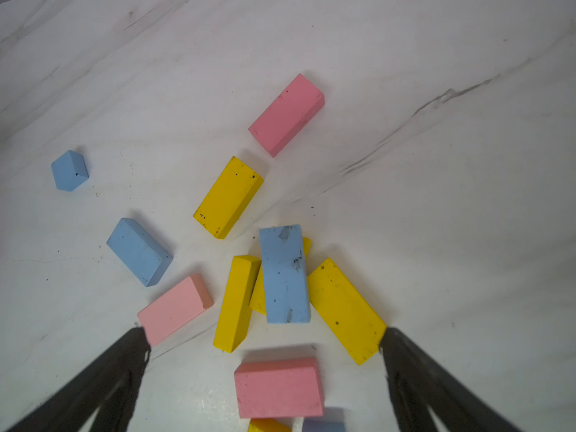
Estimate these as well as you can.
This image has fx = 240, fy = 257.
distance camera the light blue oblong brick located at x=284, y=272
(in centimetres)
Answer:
~16.6 cm
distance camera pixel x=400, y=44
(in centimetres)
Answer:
~20.3 cm
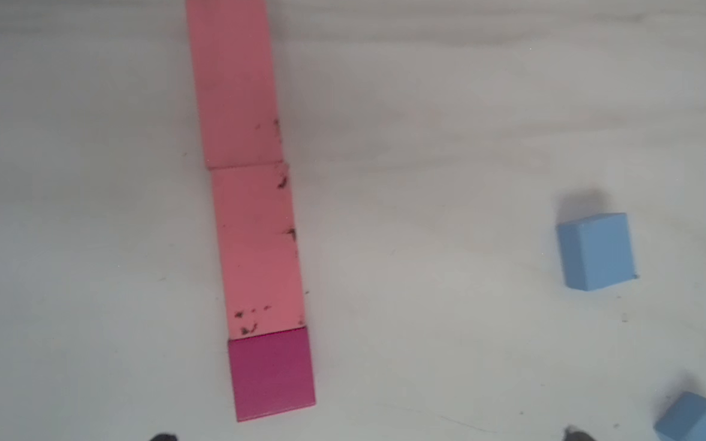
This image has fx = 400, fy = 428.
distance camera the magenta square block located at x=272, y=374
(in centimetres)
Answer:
~15.4 cm
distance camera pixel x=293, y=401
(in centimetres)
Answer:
~15.5 cm
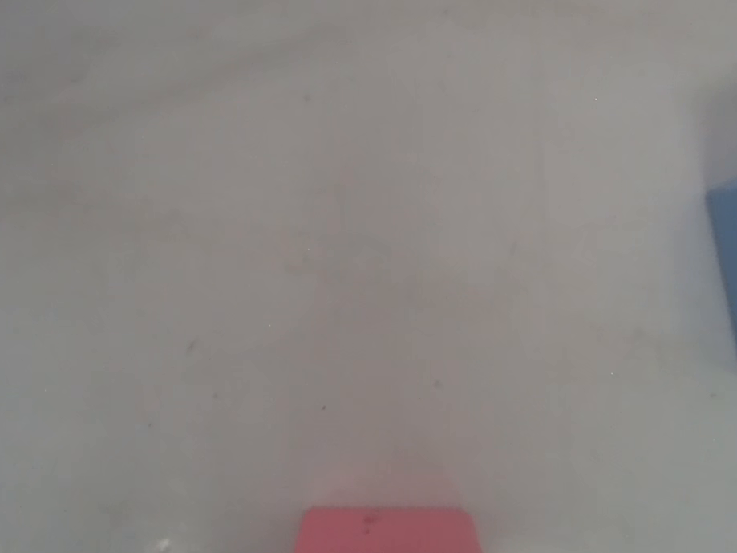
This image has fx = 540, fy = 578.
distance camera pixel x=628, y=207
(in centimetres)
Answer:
~8.2 cm
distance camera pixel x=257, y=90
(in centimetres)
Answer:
~8.1 cm
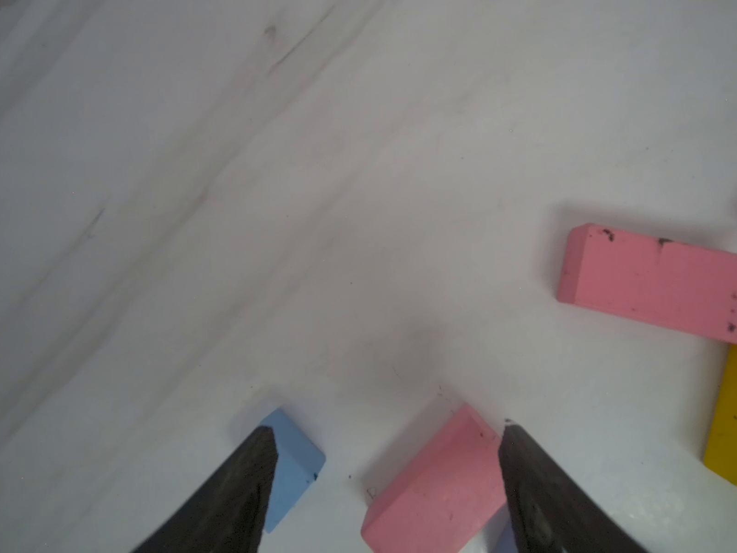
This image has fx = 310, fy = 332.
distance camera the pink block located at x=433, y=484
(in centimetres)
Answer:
~11.6 cm
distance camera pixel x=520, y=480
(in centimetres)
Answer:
~8.2 cm
